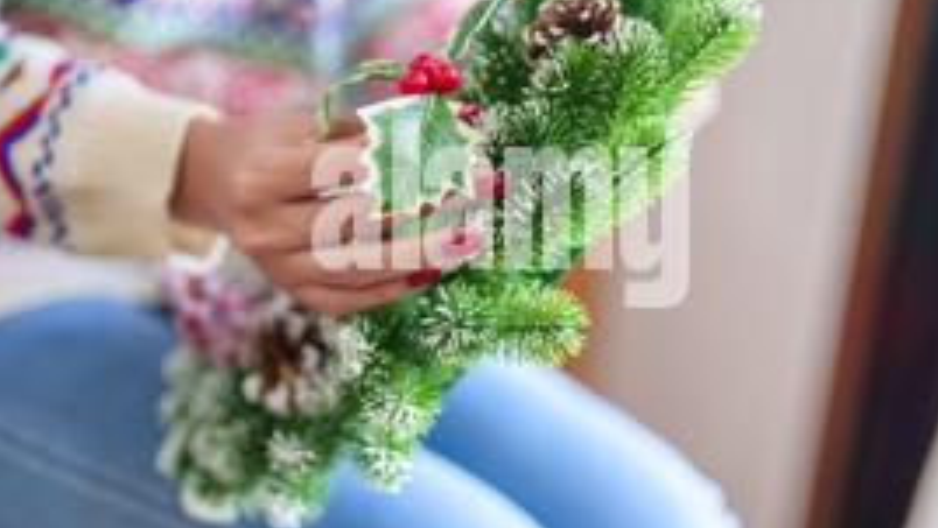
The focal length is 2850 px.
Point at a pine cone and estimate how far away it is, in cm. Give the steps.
Position in the image: (288, 358)
Edge pixels: (285, 295), (288, 414)
Span in the image = √((288 − 285)² + (414 − 295)²) = 119 px
Actual span ≈ 5.1 cm
Depth = focal length × actual span ÷ span in the image = 2850 × 5.1 ÷ 119 = 122.1 cm
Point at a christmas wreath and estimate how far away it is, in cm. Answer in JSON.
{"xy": [523, 127], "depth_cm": 109.0}
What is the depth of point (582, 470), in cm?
139.4
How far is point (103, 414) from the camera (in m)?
1.302
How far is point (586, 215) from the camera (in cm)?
109.4
